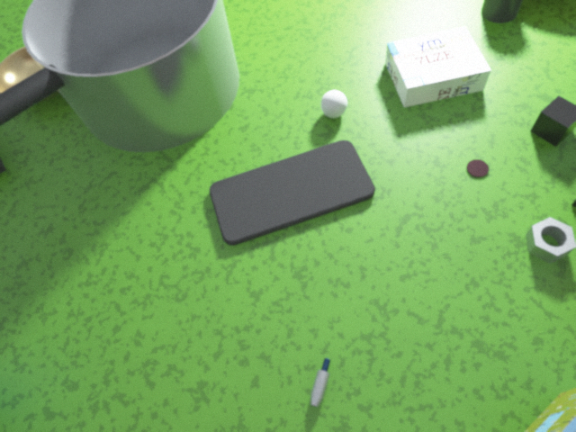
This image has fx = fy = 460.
Depth estimate for the block located at <555, 121>, please.
(A) 1802 millimeters
(B) 437 millimeters
(C) 701 millimeters
(D) 1123 millimeters
Answer: B
What's the distance from my viewpoint to the nut located at <554, 231>?
(A) 849 millimeters
(B) 404 millimeters
Answer: B
In three-dimensional space, how far apart are the point at <283, 207> and the nut located at <554, 231>?
(A) 80 millimeters
(B) 244 millimeters
(C) 139 millimeters
(D) 426 millimeters
Answer: B
Report the depth value at the point at <270, 182>.
(A) 742 millimeters
(B) 462 millimeters
Answer: B
